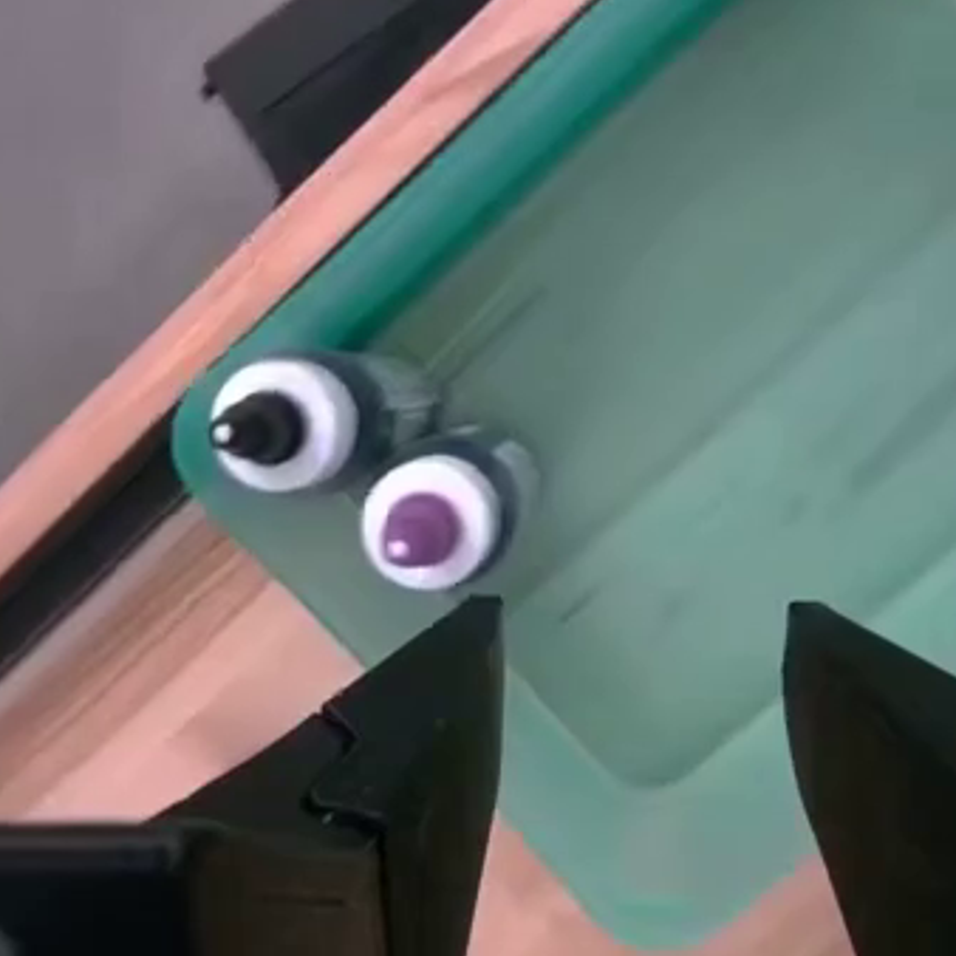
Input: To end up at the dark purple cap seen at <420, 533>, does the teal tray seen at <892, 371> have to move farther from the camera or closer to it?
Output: closer
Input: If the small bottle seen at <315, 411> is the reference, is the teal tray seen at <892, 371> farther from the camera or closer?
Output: farther
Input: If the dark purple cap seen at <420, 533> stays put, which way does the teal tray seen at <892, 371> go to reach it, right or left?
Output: left
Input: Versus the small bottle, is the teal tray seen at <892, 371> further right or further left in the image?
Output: right
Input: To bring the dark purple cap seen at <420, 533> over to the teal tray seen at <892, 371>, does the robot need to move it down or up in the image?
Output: up
